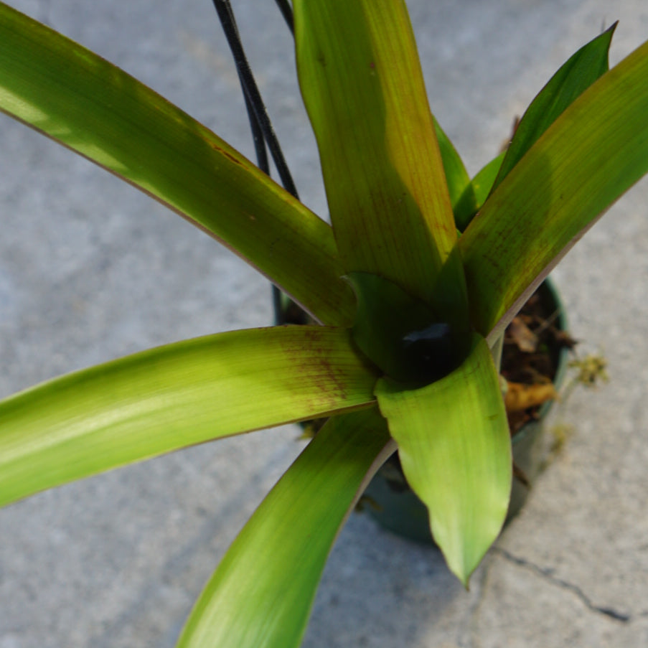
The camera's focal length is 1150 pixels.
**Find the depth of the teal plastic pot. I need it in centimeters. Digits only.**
62.5

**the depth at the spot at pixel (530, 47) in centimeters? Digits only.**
89.1

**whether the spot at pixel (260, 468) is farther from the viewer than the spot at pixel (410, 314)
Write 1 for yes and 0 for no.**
1

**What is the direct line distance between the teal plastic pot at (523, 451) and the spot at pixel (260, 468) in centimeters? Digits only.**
20.3

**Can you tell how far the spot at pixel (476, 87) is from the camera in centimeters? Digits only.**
87.8

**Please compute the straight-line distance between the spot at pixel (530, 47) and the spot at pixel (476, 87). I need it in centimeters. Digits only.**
5.6

